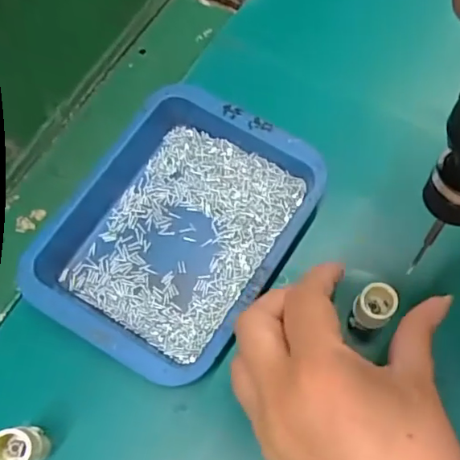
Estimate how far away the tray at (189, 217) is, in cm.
29.9
